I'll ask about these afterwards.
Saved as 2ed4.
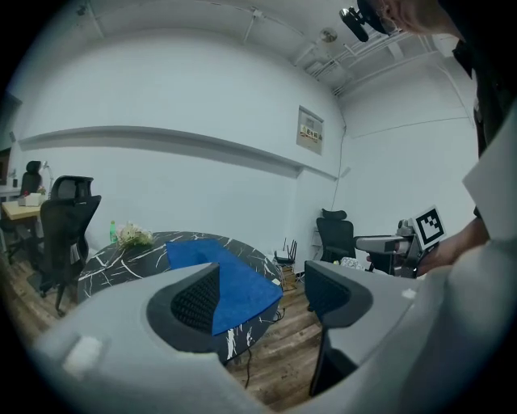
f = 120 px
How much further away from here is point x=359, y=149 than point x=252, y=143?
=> Something like 0.33 m.
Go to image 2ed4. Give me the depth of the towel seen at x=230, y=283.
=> I'd estimate 0.37 m.
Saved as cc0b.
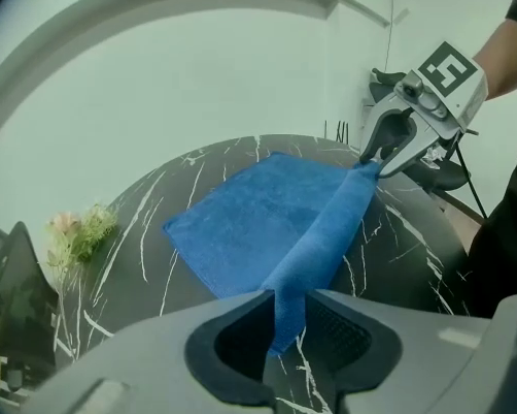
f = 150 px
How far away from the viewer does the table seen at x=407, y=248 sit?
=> It's 0.13 m away.
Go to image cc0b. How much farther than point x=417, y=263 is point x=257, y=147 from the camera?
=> It's 0.31 m farther away.
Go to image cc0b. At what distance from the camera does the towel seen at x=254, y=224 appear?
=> About 0.21 m.
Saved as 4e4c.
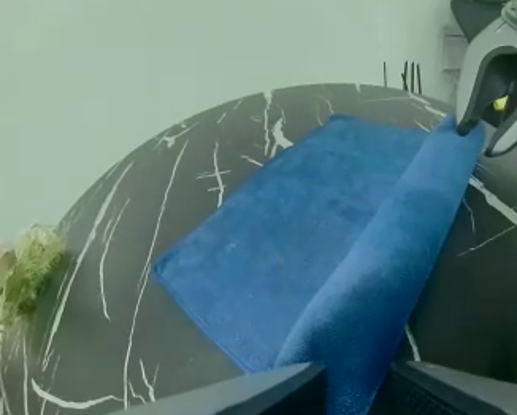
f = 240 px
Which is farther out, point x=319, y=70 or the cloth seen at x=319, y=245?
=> I think point x=319, y=70.
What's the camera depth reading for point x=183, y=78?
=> Looks like 0.80 m.
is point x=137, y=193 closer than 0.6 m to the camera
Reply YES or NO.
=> YES.
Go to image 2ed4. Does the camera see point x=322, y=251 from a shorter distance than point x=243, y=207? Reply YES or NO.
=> NO.
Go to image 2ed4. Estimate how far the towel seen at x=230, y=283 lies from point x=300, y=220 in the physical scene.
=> Roughly 1.23 m in a straight line.
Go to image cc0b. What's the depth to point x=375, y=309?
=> Roughly 0.06 m.
